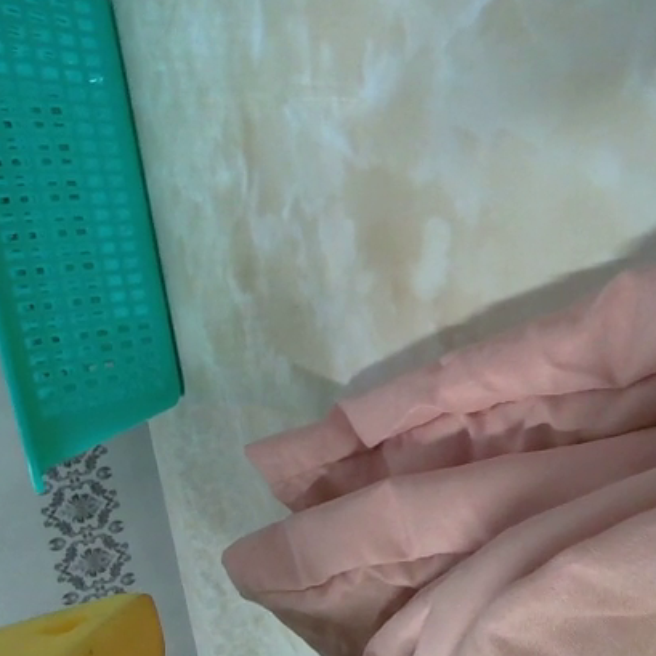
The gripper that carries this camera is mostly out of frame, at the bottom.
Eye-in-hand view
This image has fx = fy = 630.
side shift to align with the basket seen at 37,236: Left 230 mm
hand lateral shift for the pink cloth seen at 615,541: Right 30 mm
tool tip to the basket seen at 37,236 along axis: 310 mm
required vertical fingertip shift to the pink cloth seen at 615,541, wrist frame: Up 7 mm
